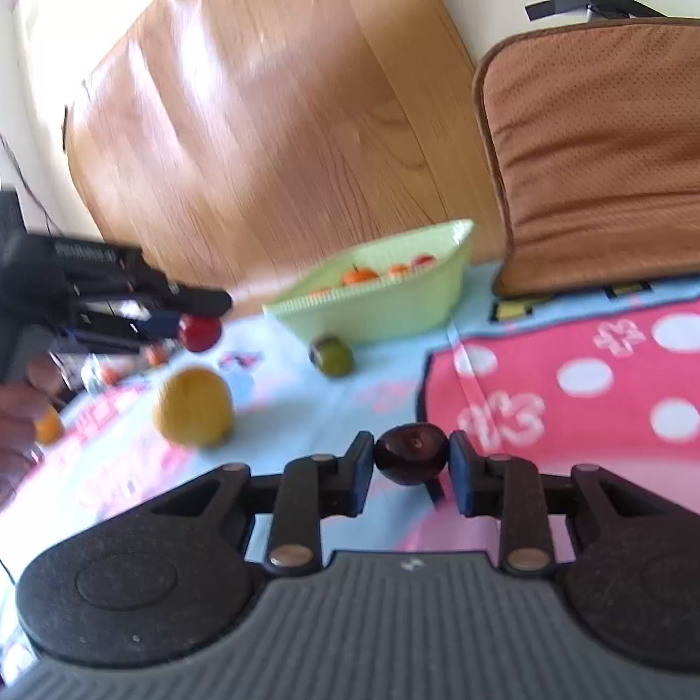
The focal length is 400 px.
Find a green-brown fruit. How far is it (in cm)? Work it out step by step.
Location: (332, 355)
Edges: (319, 370), (346, 343)
Size in pixels = sqrt((346 - 319)**2 + (370 - 343)**2) = 38 px
Physical size ~ 2.7 cm
Depth = focal length * physical size / size in pixels = 400 * 2.7 / 38 = 28.4 cm
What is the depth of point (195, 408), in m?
0.24
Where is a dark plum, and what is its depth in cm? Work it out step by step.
Location: (411, 452)
Edges: (406, 424), (418, 484)
Size in pixels = sqrt((418 - 406)**2 + (484 - 424)**2) = 61 px
Physical size ~ 2.1 cm
Depth = focal length * physical size / size in pixels = 400 * 2.1 / 61 = 13.8 cm
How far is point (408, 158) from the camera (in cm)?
41.4
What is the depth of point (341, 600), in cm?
4.7
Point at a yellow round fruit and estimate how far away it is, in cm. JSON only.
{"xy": [193, 406], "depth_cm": 24.1}
